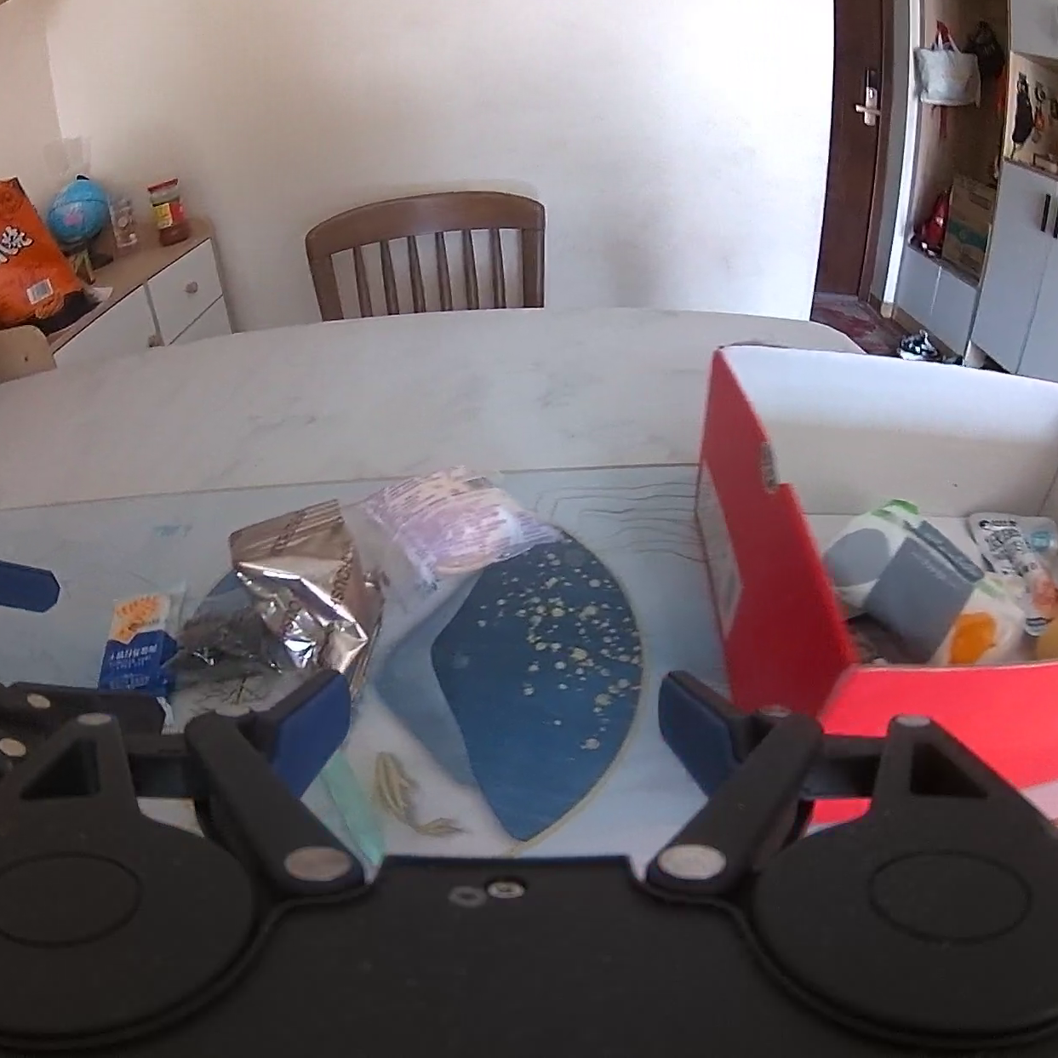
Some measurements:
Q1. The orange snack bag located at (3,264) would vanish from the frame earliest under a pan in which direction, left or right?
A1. Right.

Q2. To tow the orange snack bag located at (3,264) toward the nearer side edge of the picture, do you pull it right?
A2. No.

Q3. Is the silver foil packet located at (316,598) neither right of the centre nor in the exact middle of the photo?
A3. Yes.

